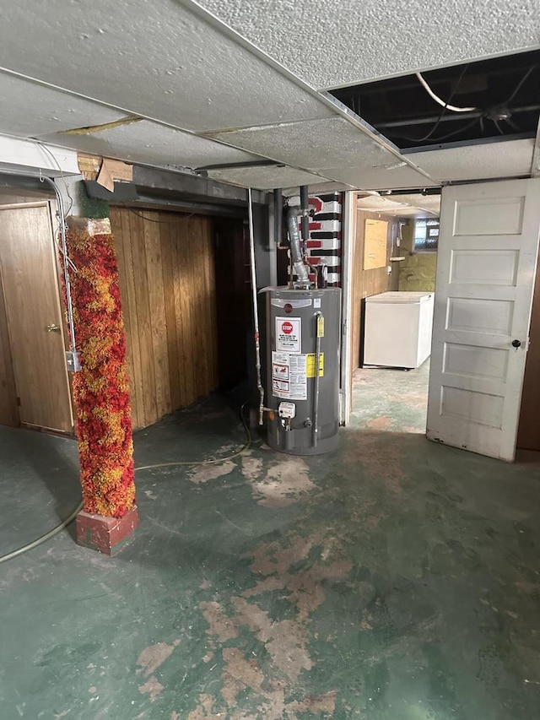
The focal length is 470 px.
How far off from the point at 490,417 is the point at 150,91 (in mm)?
3053

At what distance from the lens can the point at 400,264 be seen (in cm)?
789

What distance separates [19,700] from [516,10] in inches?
96.0

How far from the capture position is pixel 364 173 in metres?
2.74

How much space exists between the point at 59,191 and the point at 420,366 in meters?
4.82

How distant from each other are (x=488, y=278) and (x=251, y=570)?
246 centimetres

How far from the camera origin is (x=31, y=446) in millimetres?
3801

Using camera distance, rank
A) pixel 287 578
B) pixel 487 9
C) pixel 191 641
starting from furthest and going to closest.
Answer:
pixel 287 578, pixel 191 641, pixel 487 9

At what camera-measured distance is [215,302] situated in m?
5.05

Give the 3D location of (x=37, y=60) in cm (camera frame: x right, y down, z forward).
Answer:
(-53, -68, 106)

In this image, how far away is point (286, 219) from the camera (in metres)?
3.78

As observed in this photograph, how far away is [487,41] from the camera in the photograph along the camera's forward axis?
3.31 feet

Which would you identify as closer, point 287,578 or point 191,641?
point 191,641

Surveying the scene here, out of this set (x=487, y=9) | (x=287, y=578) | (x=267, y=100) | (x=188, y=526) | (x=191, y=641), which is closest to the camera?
(x=487, y=9)

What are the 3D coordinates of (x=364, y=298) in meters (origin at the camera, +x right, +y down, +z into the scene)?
(1.20, -0.78, 5.90)

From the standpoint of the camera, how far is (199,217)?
463cm

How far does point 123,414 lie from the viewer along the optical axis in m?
2.45

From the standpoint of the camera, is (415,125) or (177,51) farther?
(415,125)

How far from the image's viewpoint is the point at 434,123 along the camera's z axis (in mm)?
2553

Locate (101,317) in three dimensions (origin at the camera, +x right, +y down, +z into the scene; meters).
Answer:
(-0.83, -0.21, 2.31)

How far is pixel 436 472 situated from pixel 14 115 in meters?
3.08

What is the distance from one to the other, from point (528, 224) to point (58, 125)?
280 cm

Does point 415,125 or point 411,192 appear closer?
point 415,125
